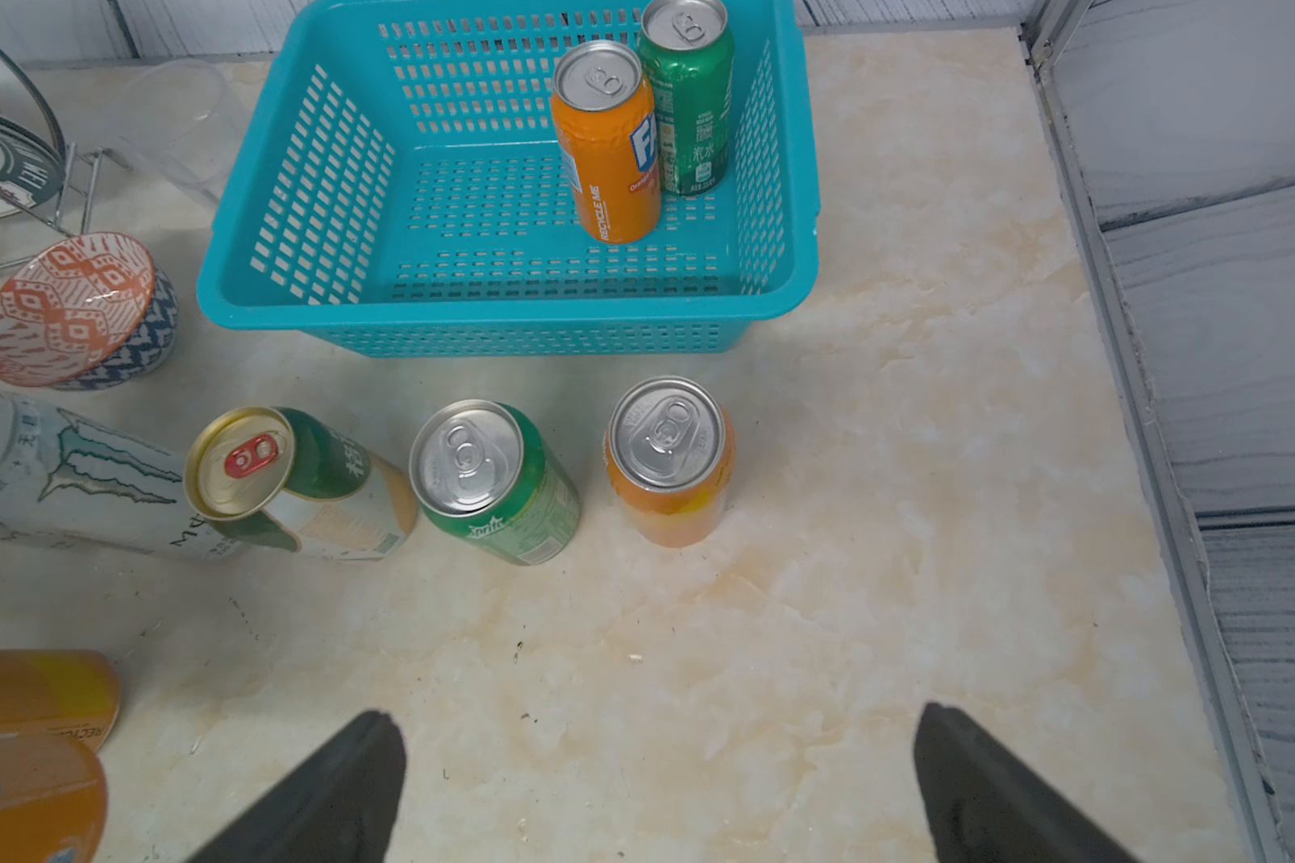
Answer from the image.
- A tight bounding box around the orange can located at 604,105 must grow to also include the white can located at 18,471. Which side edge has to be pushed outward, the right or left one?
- Left
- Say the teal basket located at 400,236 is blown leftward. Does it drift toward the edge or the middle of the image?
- The edge
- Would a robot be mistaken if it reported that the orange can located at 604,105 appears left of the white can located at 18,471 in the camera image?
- Yes
